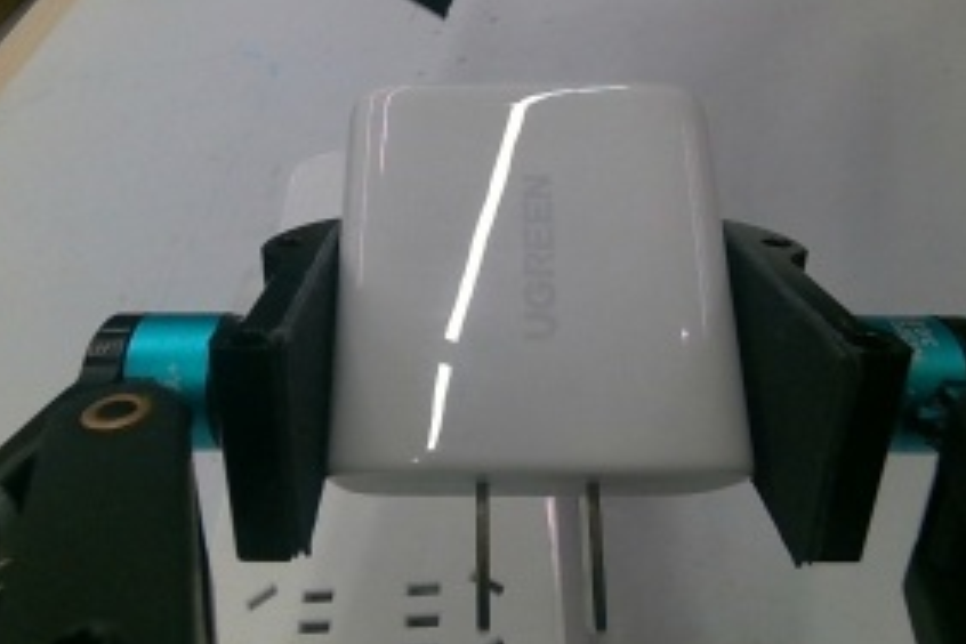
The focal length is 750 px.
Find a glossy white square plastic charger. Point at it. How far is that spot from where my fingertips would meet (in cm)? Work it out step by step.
Where the fingertips would meet: pixel (522, 320), depth ≈ 11.4 cm
Glossy white square plastic charger: pixel (536, 368), depth ≈ 8.9 cm
Ahead = object depth − fingertip depth = 8.9 − 11.4 = -2.5 cm
Right of the fingertips ≈ 0.0 cm
Down from the fingertips ≈ 0.4 cm
Total distance = √(ahead² + right² + down²) = √((-2.5)² + 0.0² + 0.4²) = 2.5 cm
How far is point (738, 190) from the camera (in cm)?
23.8
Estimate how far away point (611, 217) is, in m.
0.09
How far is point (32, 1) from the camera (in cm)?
253.6
